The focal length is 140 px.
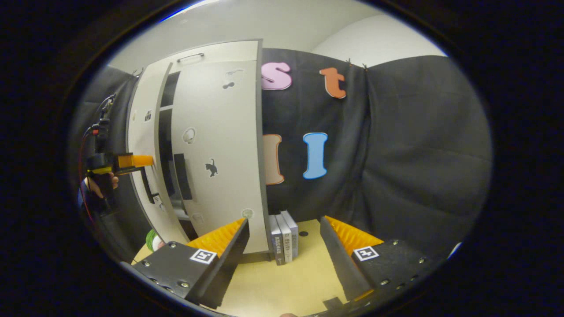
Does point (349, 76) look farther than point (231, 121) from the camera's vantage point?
Yes

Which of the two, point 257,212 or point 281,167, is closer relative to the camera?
point 257,212

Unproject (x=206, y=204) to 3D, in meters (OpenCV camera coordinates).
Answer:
(-0.261, 0.167, 0.419)

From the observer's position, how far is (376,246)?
0.064 meters

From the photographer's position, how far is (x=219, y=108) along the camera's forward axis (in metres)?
0.371

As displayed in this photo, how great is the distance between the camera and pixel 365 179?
87.5 centimetres

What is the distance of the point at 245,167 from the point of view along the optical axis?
422 mm

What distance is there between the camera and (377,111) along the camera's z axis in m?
0.726

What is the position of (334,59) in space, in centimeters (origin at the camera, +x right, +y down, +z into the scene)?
(38.0, -85.2, 72.9)

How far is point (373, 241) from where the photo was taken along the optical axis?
8.0 cm

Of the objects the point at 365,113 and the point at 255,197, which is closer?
the point at 255,197

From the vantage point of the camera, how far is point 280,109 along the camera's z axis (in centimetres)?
73.9

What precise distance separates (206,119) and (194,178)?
21.8 cm

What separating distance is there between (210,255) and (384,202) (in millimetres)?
993

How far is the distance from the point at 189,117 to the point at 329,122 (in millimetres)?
735

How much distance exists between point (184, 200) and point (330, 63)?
3.990 ft

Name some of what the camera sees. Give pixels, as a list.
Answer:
- bench (291, 281)

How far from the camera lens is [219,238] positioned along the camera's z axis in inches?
3.77
